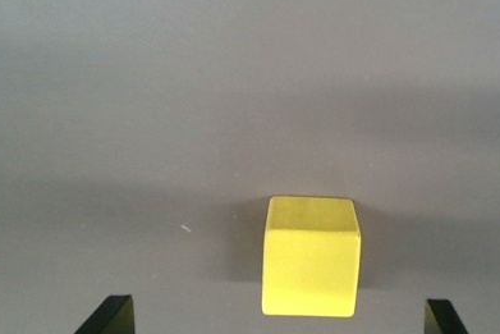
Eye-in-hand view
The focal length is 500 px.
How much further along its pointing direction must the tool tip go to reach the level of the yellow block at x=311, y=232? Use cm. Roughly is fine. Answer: 9
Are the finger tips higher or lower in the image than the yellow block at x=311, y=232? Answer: lower
